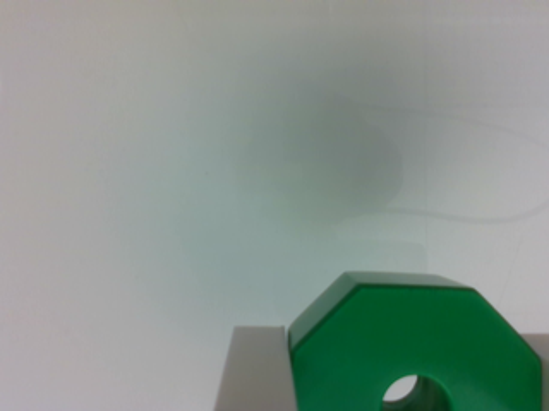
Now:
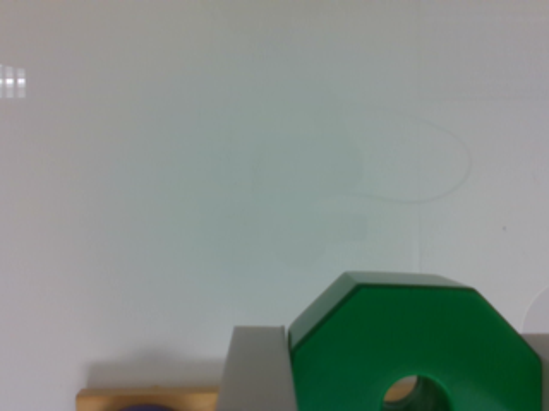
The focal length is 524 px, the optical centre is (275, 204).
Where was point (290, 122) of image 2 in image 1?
[297, 79]
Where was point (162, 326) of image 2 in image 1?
[93, 400]
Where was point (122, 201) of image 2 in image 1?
[32, 201]
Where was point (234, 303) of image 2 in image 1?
[207, 364]
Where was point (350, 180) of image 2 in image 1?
[390, 170]
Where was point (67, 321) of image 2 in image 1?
out of view
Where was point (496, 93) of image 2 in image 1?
out of view
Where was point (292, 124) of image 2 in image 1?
[300, 82]
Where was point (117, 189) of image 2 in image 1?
[24, 182]
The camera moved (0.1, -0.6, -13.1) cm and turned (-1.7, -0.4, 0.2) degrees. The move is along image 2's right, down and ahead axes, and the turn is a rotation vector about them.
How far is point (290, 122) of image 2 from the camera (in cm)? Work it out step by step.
Match in image 1: (297, 79)
Lens distortion: small
Without the rotation = (297, 79) rotated by (1.7, 0.4, -0.2) degrees = (300, 62)
Parallax in y = 62 - 122 = -60 px
Pixels from centre = 62 - 204 = -142 px
Depth = (focal length * move down - pixels from centre * move ahead) / parallax = (524 * (-0.6) - (-142) * (-13.1)) / (-60) = (-314.4 - 1860.2) / (-60) = -2174.6 / (-60) = 36.2 cm
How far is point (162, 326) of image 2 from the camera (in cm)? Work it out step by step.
Match in image 1: (93, 400)
Lens distortion: small
Without the rotation = (93, 400) rotated by (1.7, 0.4, -0.2) degrees = (100, 383)
Parallax in x = 100 - 162 = -62 px
Pixels from centre = 100 - 275 = -175 px
Depth = (focal length * move right - pixels from centre * move ahead) / parallax = (524 * 0.1 - (-175) * (-13.1)) / (-62) = (52.4 - 2292.5) / (-62) = -2240.1 / (-62) = 36.1 cm
